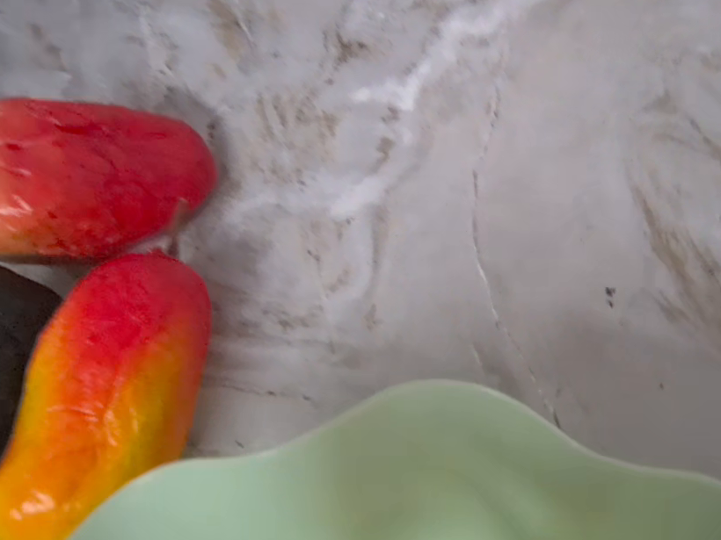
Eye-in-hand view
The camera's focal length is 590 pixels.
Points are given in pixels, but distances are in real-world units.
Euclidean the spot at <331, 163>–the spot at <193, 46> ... 7.7 cm
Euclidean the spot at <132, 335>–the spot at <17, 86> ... 13.7 cm
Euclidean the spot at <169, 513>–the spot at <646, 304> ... 15.5 cm
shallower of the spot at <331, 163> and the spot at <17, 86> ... the spot at <331, 163>
